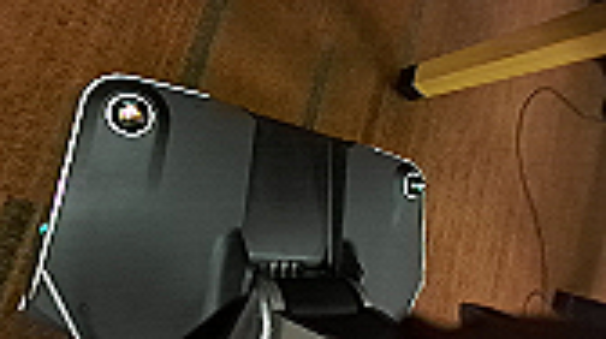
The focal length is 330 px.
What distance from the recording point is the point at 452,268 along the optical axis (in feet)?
4.11

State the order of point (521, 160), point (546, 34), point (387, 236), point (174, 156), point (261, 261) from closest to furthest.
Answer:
point (174, 156) → point (261, 261) → point (387, 236) → point (546, 34) → point (521, 160)

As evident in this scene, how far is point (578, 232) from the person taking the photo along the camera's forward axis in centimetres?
188.7

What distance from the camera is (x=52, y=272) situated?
0.37m

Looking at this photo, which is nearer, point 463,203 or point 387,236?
point 387,236

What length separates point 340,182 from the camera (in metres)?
0.60

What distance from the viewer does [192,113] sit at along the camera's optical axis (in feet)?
1.50

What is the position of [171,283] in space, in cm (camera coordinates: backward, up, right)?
(-43.1, -15.0, -17.3)

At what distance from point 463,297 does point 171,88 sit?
52.40 inches

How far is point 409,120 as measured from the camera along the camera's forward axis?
1.12 m

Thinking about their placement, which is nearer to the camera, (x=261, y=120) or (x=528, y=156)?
(x=261, y=120)

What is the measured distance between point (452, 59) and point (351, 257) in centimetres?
66.9

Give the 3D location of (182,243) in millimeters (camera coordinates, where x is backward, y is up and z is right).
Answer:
(-438, -99, -161)

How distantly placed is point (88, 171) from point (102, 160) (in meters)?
0.02

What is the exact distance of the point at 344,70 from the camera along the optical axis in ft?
3.17

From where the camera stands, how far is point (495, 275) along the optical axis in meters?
1.42

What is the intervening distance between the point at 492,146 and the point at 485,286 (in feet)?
1.96

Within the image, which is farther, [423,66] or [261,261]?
[423,66]

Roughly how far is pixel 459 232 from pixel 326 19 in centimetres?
93.3

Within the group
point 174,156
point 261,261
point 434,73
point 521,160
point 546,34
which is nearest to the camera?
point 174,156

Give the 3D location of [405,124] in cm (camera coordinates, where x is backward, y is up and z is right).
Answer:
(-111.0, 15.3, 34.9)

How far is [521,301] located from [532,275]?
0.15 metres

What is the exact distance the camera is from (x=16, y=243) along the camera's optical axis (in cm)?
55.8
